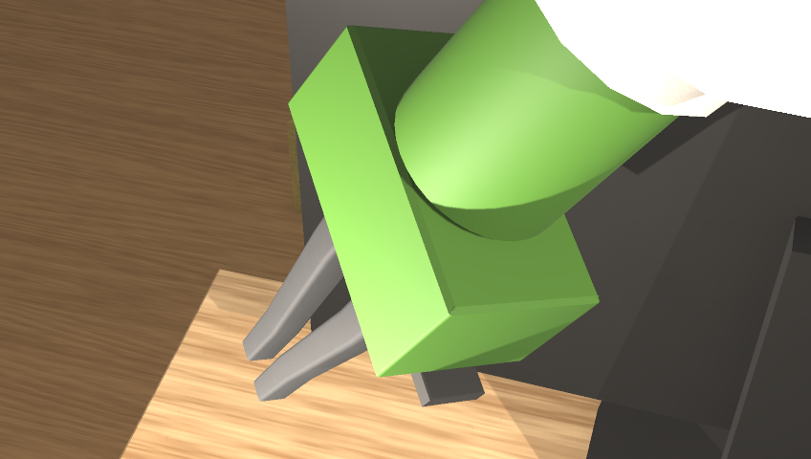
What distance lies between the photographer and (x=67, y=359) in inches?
76.00

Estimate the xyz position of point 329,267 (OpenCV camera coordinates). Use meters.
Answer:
(-0.027, 0.014, 0.452)

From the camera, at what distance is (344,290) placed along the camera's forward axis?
2.541 feet

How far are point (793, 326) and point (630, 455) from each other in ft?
0.768

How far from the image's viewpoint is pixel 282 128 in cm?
232.3

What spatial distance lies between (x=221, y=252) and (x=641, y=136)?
1.799m

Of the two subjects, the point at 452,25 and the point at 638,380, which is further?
the point at 638,380

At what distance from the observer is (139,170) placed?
7.347 feet

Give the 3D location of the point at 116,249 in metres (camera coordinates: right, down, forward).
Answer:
(-0.486, 0.033, 2.100)

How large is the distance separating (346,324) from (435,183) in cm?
9.4

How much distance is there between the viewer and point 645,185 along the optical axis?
64.7cm

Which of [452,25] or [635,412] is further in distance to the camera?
[635,412]

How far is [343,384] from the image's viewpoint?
90.8cm

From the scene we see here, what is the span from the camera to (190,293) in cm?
202.9

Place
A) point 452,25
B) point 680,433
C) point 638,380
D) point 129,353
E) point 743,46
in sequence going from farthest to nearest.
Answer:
point 129,353
point 680,433
point 638,380
point 452,25
point 743,46

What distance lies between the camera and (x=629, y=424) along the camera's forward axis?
2.859ft

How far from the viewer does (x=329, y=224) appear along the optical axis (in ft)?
1.322

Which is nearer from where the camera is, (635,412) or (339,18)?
(339,18)

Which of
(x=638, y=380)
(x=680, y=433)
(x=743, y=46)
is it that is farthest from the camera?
(x=680, y=433)

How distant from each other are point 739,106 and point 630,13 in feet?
1.122

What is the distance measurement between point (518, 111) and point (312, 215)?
16.32 inches

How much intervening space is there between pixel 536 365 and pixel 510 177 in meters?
0.438

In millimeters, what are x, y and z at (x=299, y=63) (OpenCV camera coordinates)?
(-56, -87, 659)
